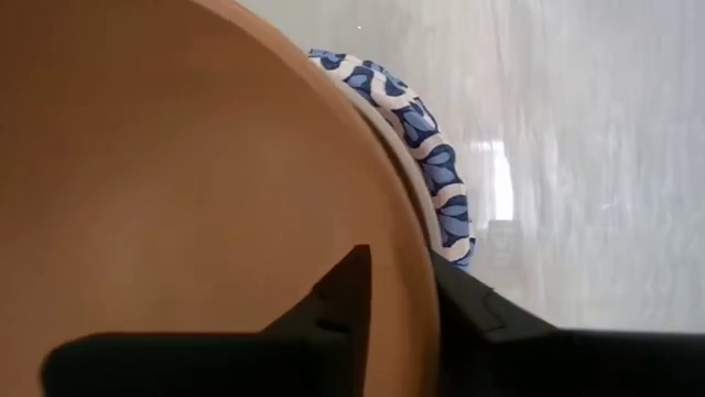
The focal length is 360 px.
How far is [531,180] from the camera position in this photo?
0.222 m

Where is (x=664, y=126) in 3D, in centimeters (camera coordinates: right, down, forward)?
(18.2, -4.4, 20.6)

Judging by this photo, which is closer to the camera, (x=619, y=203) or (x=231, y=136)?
(x=231, y=136)

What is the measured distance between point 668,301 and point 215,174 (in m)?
0.258

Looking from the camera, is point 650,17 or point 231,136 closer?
point 231,136

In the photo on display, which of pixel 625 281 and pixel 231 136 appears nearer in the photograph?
pixel 231 136

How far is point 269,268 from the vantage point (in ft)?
0.423

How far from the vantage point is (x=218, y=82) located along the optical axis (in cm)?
11.3

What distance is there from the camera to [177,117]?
12.3 centimetres

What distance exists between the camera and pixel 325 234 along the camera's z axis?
117 mm

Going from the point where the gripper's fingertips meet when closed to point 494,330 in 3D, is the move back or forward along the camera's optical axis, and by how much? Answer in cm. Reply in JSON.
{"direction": "back", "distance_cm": 5.0}

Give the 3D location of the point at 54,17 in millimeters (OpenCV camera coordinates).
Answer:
(-91, -56, 107)

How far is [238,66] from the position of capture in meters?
0.108

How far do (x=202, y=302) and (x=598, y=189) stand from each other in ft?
0.742

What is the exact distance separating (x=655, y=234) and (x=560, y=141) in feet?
0.252

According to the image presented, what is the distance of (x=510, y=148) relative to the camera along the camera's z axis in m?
0.225

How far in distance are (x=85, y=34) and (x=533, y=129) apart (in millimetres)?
226

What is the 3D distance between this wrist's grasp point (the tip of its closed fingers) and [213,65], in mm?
81

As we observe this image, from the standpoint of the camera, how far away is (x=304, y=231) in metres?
0.121

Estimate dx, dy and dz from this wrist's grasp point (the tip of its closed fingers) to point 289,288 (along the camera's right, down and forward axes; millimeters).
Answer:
(-34, 13, 17)

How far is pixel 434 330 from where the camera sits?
79 mm

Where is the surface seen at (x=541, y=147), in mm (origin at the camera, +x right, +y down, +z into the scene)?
(117, -33, 221)

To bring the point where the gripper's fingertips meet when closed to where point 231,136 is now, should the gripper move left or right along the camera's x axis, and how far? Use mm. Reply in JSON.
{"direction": "left", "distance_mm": 53}

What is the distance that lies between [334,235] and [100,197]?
93 mm

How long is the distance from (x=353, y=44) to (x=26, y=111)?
184 millimetres
